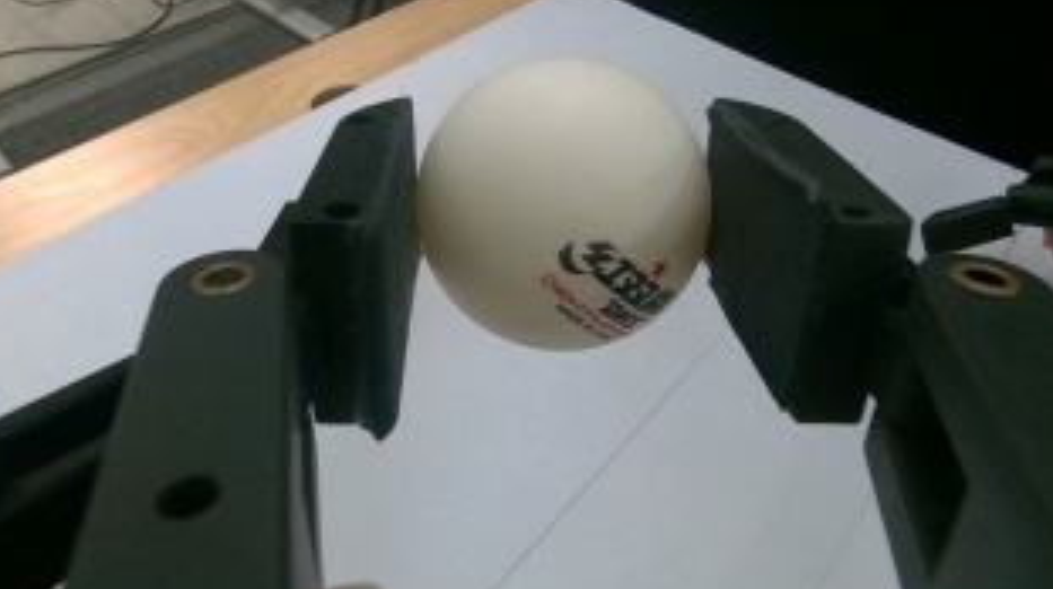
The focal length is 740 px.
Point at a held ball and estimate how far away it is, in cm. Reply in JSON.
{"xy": [563, 204], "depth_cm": 10.2}
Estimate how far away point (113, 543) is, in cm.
4.9
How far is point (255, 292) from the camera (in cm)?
7.5
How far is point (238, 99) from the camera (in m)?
0.543
